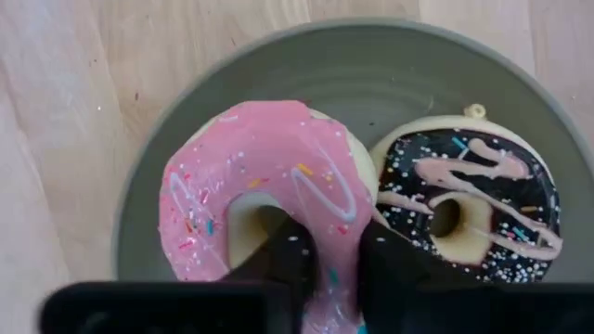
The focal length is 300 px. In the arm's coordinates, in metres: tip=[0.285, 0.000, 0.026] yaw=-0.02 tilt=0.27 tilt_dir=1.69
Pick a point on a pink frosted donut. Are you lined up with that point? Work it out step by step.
Pink frosted donut: at (269, 176)
Where the gripper would land: (327, 219)
Error right in the picture ≈ -0.017 m
Error up in the picture ≈ 0.019 m
Picture right, in the arm's axes = (cos(yaw), sin(yaw)) = (cos(-0.02), sin(-0.02)) = (1.000, -0.020)
Picture up, in the arm's axes = (-sin(yaw), cos(yaw)) = (0.020, 1.000)
Move = error right × picture right + error up × picture up = -0.017 × (1.000, -0.020) + 0.019 × (0.020, 1.000) = (-0.017, 0.019) m
Target = tip + move = (0.285, 0.000) + (-0.017, 0.019) = (0.268, 0.019) m
Distance to move = √((-0.017)² + 0.019²) = 0.025 m
Lined up (within 0.02 m)? 0.025 ≥ 0.02, so no
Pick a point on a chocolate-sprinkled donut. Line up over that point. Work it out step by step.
Chocolate-sprinkled donut: at (473, 209)
Where the gripper would land: (327, 219)
Error right in the picture ≈ 0.056 m
Error up in the picture ≈ 0.003 m
Picture right, in the arm's axes = (cos(yaw), sin(yaw)) = (cos(-0.02), sin(-0.02)) = (1.000, -0.020)
Picture up, in the arm's axes = (-sin(yaw), cos(yaw)) = (0.020, 1.000)
Move = error right × picture right + error up × picture up = 0.056 × (1.000, -0.020) + 0.003 × (0.020, 1.000) = (0.056, 0.002) m
Target = tip + move = (0.285, 0.000) + (0.056, 0.002) = (0.341, 0.002) m
Distance to move = √(0.056² + 0.002²) = 0.056 m
Lined up already (within 0.02 m)? 0.056 ≥ 0.02, so no
